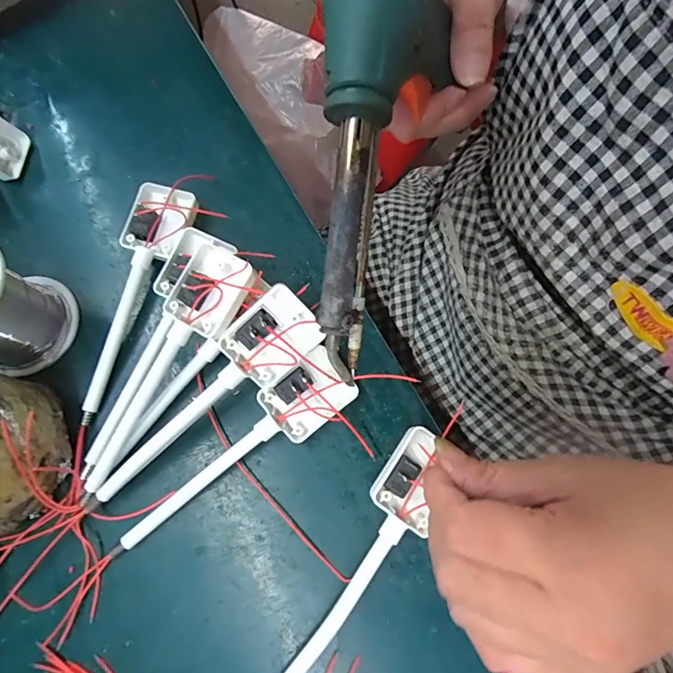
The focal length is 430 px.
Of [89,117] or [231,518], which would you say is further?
[89,117]

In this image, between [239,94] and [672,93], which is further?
[239,94]

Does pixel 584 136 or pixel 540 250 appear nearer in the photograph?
pixel 584 136

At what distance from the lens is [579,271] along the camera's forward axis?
0.227m

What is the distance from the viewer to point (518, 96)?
241 mm

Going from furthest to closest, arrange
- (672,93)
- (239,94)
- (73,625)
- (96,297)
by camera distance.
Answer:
(239,94), (96,297), (73,625), (672,93)

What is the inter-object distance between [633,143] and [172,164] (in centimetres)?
28.0

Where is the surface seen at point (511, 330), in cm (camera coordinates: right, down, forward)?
(11.6, -0.4, 28.5)

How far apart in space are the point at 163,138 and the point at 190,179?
0.185 ft

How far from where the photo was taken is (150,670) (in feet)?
0.720

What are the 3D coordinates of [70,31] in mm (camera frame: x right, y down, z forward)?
(-215, -247, 346)

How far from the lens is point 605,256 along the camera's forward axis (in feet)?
0.682

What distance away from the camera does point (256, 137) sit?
0.306 metres

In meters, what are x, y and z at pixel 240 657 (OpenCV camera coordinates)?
(-0.050, 0.166, 0.221)

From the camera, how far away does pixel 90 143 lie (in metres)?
0.318

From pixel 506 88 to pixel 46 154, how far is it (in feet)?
1.060

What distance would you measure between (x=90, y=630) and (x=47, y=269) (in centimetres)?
21.9

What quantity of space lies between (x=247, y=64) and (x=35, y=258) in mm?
447

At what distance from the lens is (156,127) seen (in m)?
0.318

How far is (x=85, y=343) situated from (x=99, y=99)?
0.197 meters

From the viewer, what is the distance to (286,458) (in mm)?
247

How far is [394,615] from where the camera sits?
222 mm

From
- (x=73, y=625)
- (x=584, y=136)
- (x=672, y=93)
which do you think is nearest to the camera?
(x=672, y=93)
